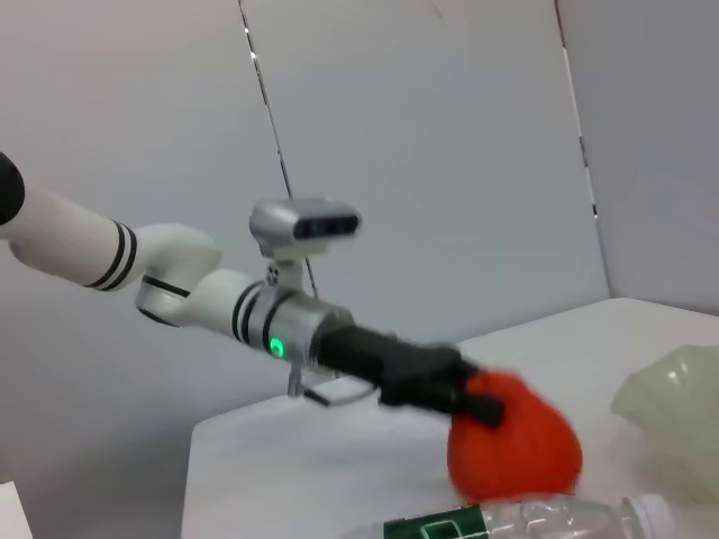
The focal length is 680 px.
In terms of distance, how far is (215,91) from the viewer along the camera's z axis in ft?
2.588

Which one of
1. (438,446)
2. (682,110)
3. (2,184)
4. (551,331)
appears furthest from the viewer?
(551,331)

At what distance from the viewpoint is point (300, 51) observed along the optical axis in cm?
80.8

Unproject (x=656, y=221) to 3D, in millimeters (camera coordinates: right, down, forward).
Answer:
(352, -60, 834)

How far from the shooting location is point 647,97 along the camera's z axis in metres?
0.790

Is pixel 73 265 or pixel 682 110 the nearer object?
pixel 73 265

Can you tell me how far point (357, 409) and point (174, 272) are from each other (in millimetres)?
268

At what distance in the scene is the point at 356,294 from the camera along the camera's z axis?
863mm

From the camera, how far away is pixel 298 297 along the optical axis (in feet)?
1.786

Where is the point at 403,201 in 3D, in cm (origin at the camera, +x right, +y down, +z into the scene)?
(4.7, -8.9, 86.3)

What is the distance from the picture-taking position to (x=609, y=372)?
679 mm

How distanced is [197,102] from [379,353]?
17.22 inches

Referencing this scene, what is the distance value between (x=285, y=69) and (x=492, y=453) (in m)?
0.546

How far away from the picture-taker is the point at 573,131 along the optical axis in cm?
91.3

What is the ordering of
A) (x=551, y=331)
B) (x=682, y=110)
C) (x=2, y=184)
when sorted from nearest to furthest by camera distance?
1. (x=2, y=184)
2. (x=682, y=110)
3. (x=551, y=331)

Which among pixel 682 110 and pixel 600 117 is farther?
pixel 600 117

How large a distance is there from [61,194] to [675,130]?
0.687m

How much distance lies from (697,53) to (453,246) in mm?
348

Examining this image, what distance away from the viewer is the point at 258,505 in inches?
22.10

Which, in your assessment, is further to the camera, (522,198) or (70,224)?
(522,198)

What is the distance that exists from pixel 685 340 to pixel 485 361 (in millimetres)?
212

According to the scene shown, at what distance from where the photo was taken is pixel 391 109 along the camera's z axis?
84.4cm

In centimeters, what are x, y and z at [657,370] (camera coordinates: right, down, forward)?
(21.5, 7.3, 50.8)
